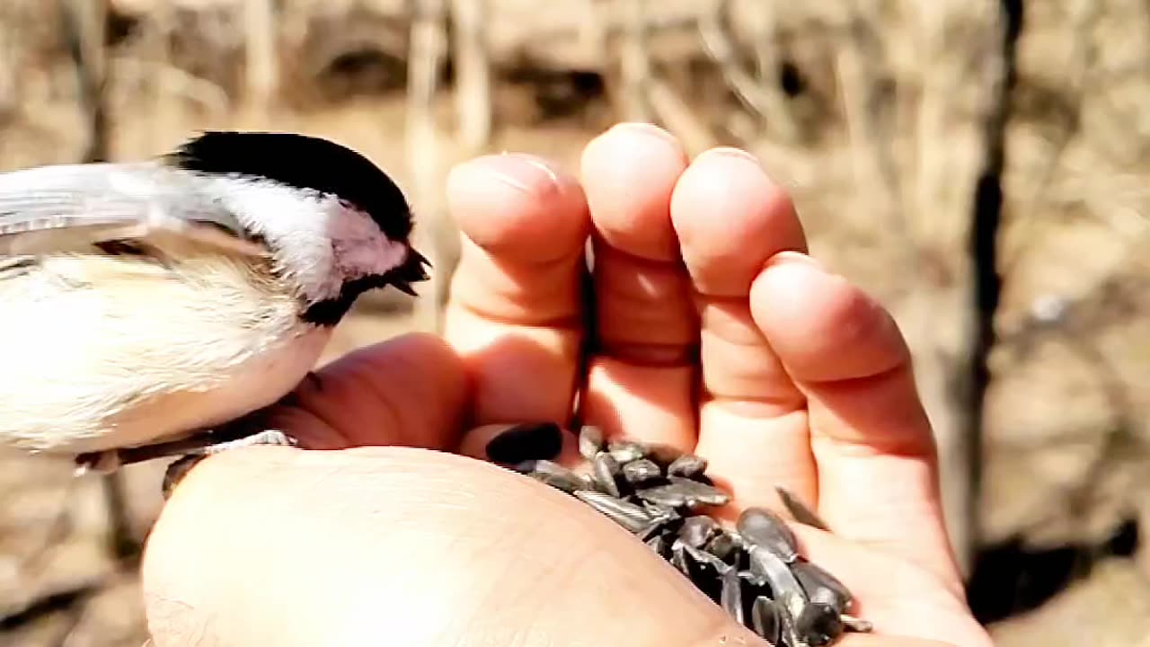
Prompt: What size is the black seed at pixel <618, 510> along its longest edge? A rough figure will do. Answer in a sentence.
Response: The actual length of the black seed at pixel <618, 510> is close to 11 mm.

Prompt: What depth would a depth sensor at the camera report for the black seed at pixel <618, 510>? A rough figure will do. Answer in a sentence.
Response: Measured from the camera, the black seed at pixel <618, 510> is 266 mm away.

